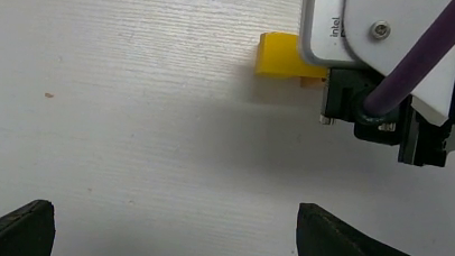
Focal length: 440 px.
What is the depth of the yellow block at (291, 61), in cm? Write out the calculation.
Actual size ≈ 3.0 cm
Endpoints: (289, 78), (295, 33)
Size in pixels = √((295 - 289)² + (78 - 33)²) = 45 px
Depth = focal length × actual size / size in pixels = 440 × 3.0 / 45 = 29.3 cm
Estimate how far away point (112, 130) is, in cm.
34.6
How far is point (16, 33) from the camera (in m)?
0.34
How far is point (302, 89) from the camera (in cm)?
34.9
